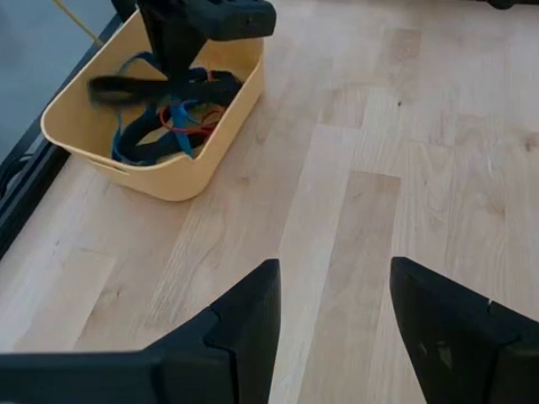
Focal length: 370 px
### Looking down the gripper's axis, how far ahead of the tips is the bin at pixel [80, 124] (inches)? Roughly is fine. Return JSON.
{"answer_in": 9}

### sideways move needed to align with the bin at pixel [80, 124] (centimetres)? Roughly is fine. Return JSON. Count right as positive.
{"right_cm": -21}

